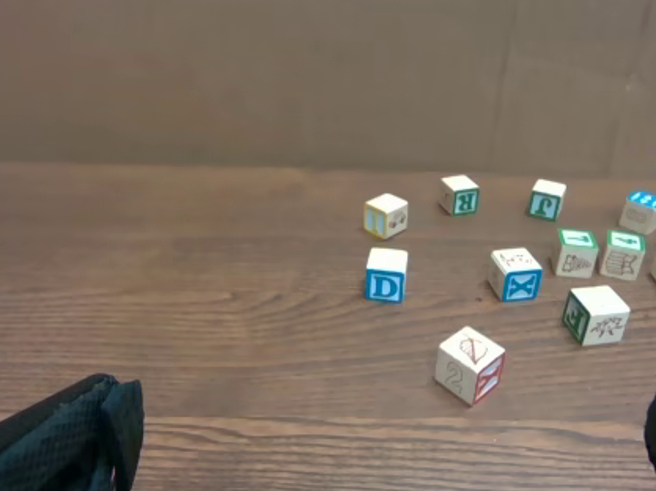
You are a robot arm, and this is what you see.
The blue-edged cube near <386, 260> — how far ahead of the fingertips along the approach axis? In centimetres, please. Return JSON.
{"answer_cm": 27.5}
